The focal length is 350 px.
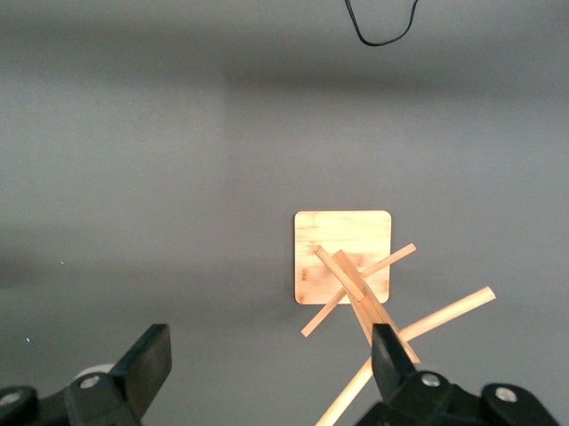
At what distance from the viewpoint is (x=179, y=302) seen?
0.60 m

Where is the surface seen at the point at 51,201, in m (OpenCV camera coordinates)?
(-0.403, -0.021, 0.582)

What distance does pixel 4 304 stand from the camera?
0.60 metres

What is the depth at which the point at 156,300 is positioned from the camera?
601 mm

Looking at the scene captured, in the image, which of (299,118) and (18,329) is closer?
(299,118)

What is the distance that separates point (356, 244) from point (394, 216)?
81 mm

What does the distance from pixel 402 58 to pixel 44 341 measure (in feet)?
2.59

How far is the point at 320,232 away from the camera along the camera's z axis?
0.58 metres

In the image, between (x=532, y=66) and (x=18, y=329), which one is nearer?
(x=532, y=66)

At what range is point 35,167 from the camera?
576mm

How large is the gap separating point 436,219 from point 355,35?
0.34m

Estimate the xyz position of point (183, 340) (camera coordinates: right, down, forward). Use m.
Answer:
(-0.184, 0.224, 0.609)

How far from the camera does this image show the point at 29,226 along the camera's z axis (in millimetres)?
587

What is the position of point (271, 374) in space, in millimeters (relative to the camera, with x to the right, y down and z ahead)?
(-28, 290, 616)

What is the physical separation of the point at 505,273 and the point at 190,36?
669mm

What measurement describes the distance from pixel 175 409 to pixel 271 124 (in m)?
0.54

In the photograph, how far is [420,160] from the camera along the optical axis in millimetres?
577

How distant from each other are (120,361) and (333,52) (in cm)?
55.8

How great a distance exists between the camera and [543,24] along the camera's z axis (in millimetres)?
554

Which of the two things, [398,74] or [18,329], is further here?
[18,329]

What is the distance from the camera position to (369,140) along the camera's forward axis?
22.57 inches
